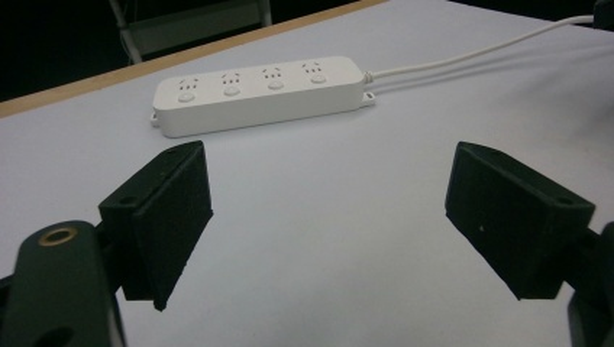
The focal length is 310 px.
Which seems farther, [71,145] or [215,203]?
[71,145]

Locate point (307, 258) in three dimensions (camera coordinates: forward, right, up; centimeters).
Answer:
(19.4, 0.1, -5.3)

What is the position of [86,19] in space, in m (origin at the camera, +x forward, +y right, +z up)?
(1.512, -1.068, 0.748)

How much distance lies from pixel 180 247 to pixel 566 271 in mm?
93

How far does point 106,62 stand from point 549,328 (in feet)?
6.626

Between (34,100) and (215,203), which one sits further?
(34,100)

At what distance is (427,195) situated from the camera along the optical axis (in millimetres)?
229

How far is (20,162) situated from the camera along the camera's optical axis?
0.285m

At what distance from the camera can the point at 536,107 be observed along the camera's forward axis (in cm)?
31.1

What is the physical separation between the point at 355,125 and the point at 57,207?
258 millimetres

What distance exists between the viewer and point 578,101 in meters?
0.314

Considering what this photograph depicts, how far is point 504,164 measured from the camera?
3.33 inches

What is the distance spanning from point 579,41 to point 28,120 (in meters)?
0.699

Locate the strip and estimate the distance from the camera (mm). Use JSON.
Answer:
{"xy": [258, 97], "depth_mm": 288}

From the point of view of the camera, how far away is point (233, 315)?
169 mm

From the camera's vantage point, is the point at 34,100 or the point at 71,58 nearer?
the point at 34,100

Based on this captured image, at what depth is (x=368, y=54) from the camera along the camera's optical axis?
0.432m

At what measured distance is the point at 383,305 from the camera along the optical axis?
0.169 metres
